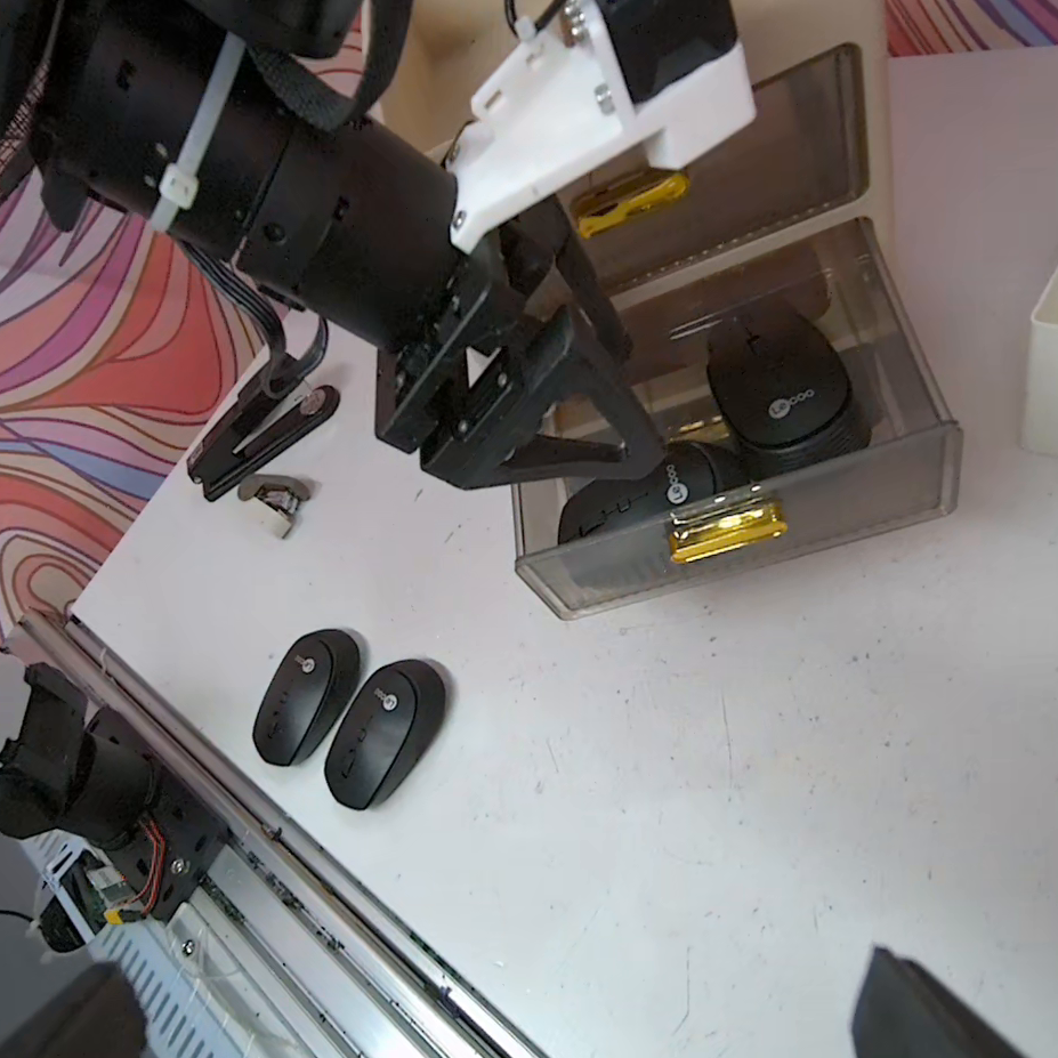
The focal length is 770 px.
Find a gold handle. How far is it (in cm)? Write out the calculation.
Position in the image: (745, 523)
Edges: (670, 547), (783, 513)
Size in the image = sqrt((783 - 670)^2 + (547 - 513)^2) = 118 px
Real size ≈ 5.4 cm
Depth = focal length * real size / size in the image = 770 * 5.4 / 118 = 35.2 cm
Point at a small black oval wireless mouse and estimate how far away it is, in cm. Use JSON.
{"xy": [776, 376], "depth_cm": 37.7}
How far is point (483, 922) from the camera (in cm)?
42.7
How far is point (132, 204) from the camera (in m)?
0.22
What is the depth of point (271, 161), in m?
0.21
